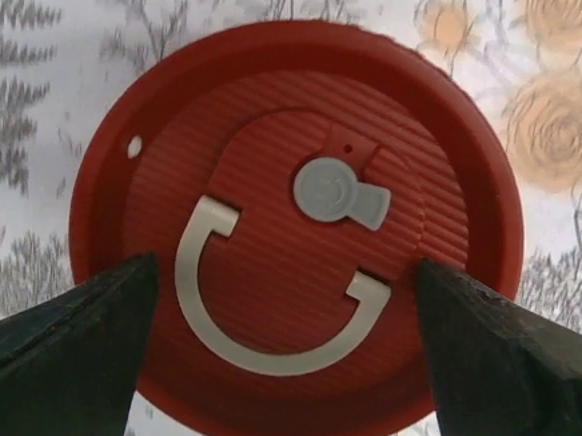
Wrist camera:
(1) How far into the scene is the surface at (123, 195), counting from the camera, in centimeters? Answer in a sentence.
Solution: The z-distance from the camera to the surface at (123, 195) is 14.8 cm.
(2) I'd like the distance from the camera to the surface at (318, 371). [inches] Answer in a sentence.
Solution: Looking through the camera, the surface at (318, 371) is about 6.1 in away.
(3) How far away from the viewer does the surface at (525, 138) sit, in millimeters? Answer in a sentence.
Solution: The depth of the surface at (525, 138) is 196 mm.
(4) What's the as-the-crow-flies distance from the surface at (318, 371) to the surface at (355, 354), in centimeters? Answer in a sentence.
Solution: The vector from the surface at (318, 371) to the surface at (355, 354) has a length of 1.1 cm.
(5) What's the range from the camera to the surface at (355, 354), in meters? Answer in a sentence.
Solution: The surface at (355, 354) sits 0.153 m from the camera.
